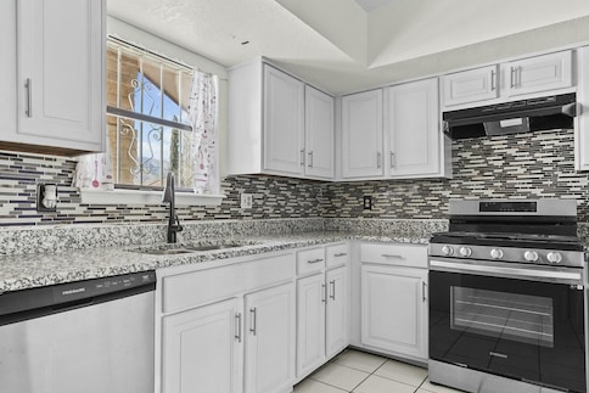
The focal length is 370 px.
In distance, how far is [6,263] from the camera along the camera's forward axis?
4.57 ft

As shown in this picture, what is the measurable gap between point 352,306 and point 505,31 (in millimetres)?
2139

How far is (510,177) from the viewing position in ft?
9.31

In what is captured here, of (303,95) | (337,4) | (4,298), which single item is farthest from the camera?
(303,95)

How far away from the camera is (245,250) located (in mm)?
1893

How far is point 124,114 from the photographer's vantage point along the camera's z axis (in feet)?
7.37

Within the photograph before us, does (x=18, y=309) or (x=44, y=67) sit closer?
(x=18, y=309)

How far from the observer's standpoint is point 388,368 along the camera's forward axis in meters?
2.64

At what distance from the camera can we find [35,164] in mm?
1770

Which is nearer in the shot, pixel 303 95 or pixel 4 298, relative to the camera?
pixel 4 298

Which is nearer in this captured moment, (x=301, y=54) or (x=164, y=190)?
(x=164, y=190)

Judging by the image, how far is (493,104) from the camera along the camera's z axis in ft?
8.74

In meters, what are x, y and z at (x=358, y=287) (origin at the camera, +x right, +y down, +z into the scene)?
(0.50, 0.72, 2.88)

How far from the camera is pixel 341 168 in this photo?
3370 mm

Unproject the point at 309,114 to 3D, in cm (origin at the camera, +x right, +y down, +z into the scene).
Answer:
(13, -67, 308)

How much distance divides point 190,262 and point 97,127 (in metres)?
0.75

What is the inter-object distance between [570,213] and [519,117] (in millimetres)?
705

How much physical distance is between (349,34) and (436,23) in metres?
0.59

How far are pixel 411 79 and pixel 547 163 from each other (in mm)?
1178

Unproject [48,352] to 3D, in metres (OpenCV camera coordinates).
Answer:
(-0.80, 0.51, 1.16)

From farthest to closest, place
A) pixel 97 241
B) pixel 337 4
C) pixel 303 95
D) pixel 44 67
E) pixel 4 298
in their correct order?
1. pixel 303 95
2. pixel 337 4
3. pixel 97 241
4. pixel 44 67
5. pixel 4 298

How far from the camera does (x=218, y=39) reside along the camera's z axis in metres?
2.36

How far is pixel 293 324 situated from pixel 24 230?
1.51 metres
